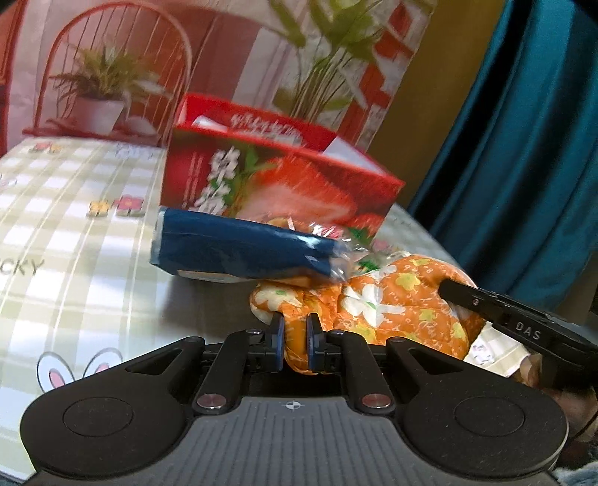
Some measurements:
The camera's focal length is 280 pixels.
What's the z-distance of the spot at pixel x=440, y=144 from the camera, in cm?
80.3cm
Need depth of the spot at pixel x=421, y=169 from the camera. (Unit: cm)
85.5cm
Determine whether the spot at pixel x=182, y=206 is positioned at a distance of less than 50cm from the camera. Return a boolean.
true
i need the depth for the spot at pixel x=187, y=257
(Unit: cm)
15.2cm
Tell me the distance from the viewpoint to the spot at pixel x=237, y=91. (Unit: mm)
579mm
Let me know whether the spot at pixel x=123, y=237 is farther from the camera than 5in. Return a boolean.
true
